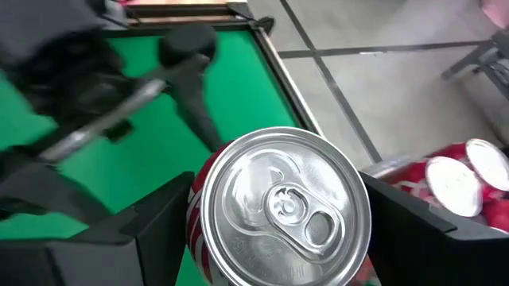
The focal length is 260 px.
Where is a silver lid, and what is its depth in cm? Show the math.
Pixel: (285, 214)
Edge pixels: (200, 206), (369, 206)
Size in pixels = 369 − 200 = 169 px
Actual size ≈ 5.3 cm
Distance from the camera = focal length × actual size ÷ size in pixels = 260 × 5.3 ÷ 169 = 8.2 cm
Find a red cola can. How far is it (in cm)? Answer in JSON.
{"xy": [475, 152], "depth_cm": 25.4}
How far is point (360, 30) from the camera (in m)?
2.45
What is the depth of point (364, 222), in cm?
8.1
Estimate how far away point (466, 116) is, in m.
2.28
